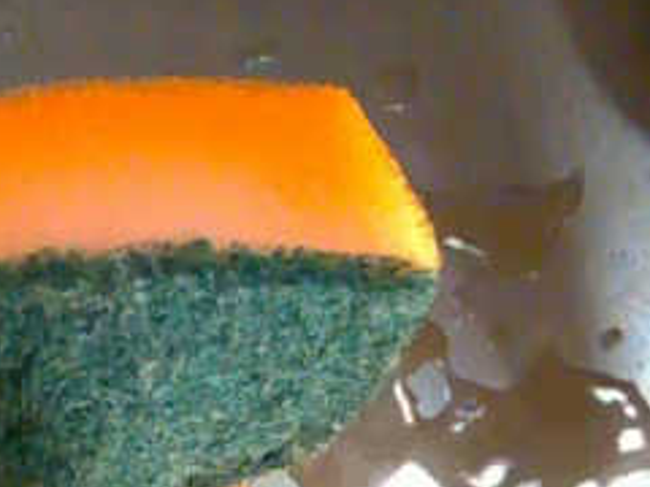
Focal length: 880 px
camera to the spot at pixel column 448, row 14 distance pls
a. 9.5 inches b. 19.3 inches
a
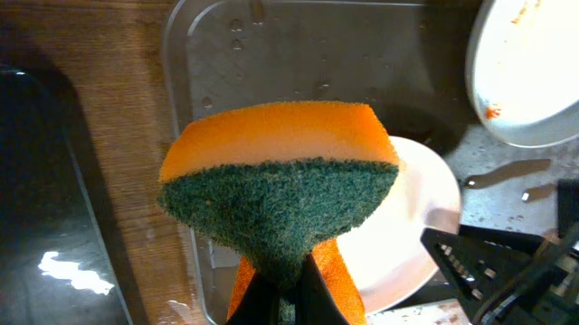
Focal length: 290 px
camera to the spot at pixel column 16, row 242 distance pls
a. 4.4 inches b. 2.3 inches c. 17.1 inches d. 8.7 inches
d
